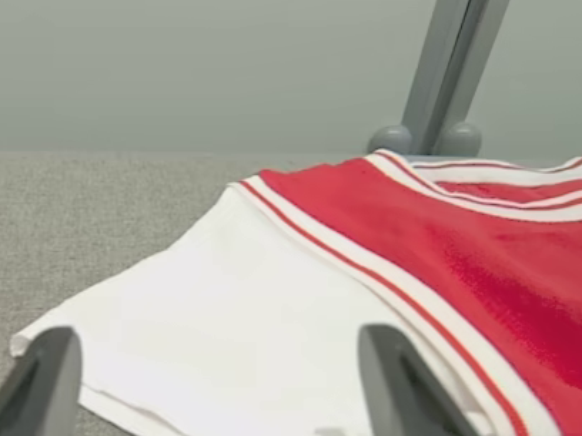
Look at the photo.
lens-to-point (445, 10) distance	62.0cm
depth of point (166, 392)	18.9cm
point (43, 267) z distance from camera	23.7cm
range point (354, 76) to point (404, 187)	34.3cm
